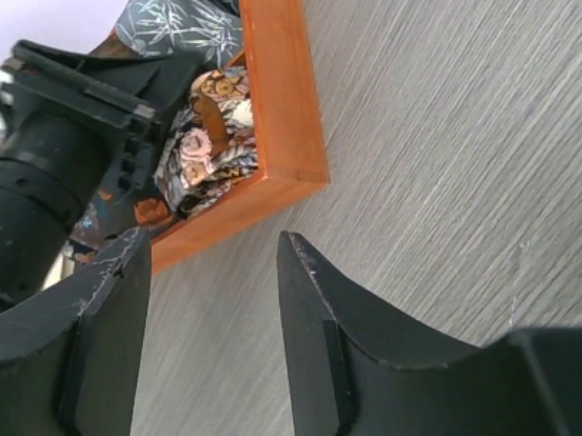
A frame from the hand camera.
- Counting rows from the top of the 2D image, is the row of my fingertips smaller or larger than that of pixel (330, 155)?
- larger
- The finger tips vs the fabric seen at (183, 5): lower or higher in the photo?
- lower
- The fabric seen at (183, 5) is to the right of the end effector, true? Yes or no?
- no
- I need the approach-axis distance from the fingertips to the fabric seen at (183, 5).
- 0.24 m
